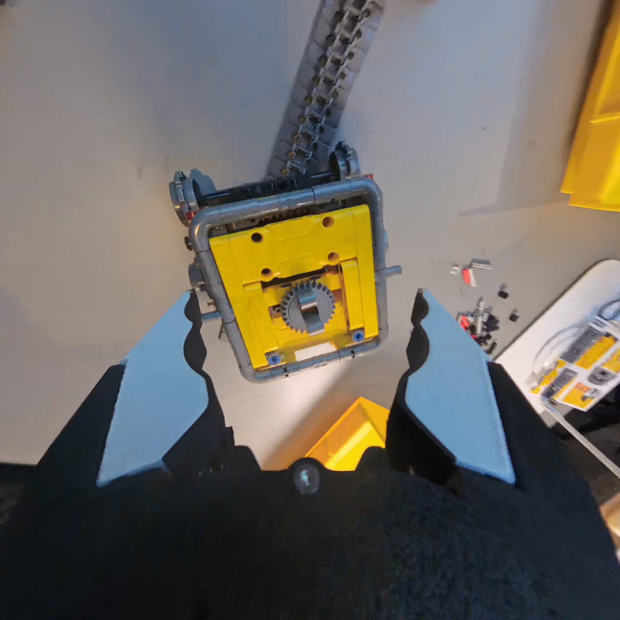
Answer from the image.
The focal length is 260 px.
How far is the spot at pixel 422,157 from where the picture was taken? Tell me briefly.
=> Around 21.8cm.
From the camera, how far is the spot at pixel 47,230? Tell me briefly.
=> Estimated at 19.1cm.
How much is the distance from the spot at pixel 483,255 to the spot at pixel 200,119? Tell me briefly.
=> Best guess: 28.2cm.
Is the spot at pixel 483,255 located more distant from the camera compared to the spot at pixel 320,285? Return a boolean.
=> True
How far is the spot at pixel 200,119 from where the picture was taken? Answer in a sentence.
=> It's about 18.1cm away.
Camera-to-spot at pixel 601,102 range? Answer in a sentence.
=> It's about 19.8cm away.
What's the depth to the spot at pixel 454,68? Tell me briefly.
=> Maybe 19.6cm.
